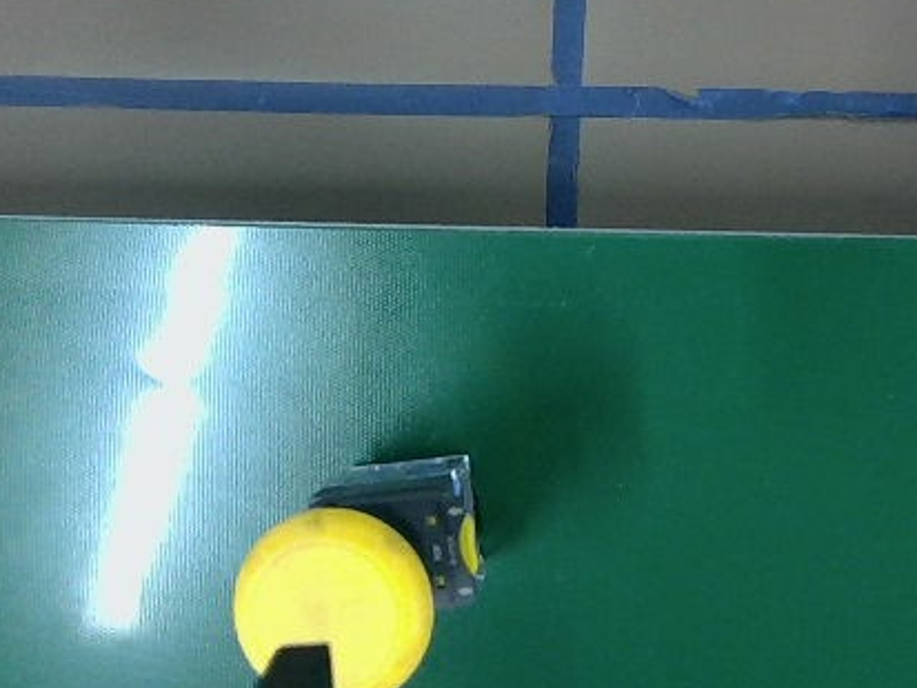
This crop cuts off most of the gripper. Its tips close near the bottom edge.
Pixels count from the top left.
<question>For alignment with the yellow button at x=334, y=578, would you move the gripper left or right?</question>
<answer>left</answer>
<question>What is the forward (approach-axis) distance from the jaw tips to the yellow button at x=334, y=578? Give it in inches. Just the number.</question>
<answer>2.5</answer>
